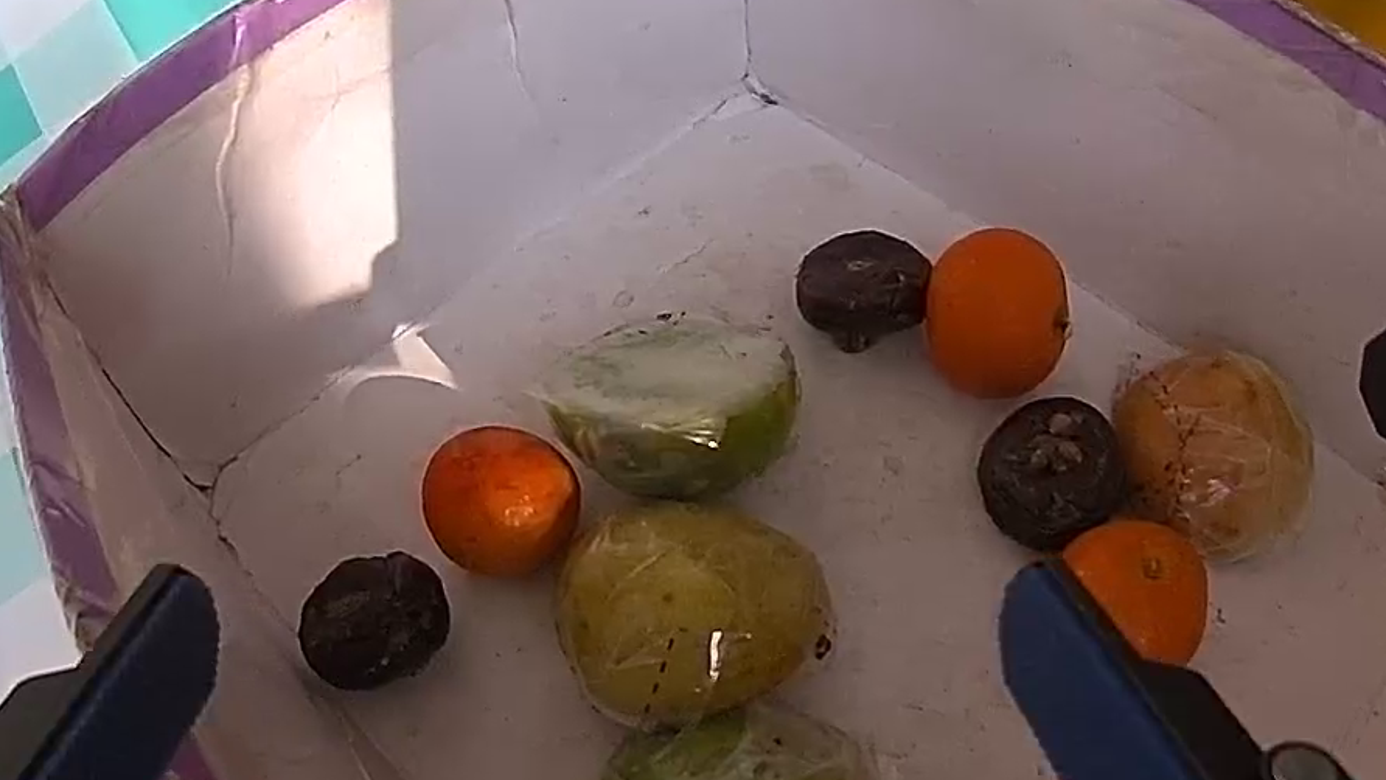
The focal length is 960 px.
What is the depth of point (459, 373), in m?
0.278
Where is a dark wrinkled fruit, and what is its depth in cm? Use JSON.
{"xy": [378, 619], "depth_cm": 20.5}
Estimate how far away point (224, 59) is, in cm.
21.1
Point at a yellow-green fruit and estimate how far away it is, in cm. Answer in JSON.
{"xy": [689, 612], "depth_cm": 18.4}
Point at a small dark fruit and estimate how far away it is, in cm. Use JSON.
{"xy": [861, 283], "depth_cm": 25.5}
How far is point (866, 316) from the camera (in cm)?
25.2
